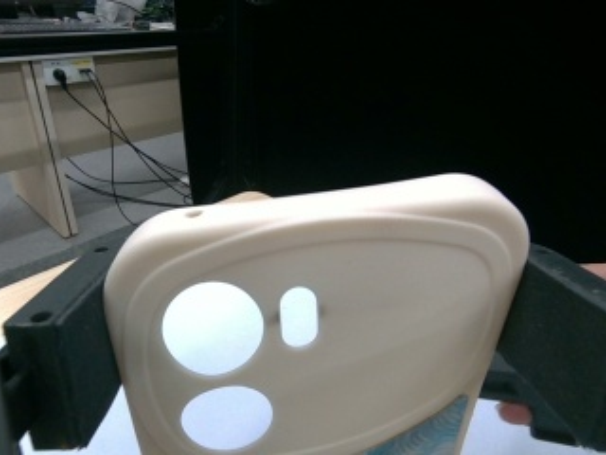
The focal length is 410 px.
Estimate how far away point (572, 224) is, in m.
0.820
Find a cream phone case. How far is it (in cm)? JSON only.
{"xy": [298, 368], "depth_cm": 8.4}
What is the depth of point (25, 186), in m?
1.803
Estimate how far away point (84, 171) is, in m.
2.134
